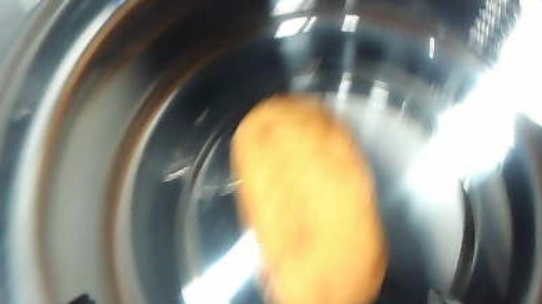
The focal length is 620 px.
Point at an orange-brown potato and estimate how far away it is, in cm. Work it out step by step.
Position in the image: (307, 190)
Edge pixels: (252, 229), (376, 194)
Size in pixels = √((376 − 252)² + (229 − 194)²) = 129 px
Real size ≈ 4.9 cm
Distance from the camera = focal length × real size ÷ size in pixels = 620 × 4.9 ÷ 129 = 23.6 cm
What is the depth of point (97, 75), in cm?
24.5
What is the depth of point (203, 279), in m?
0.303
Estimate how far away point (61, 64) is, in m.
0.231
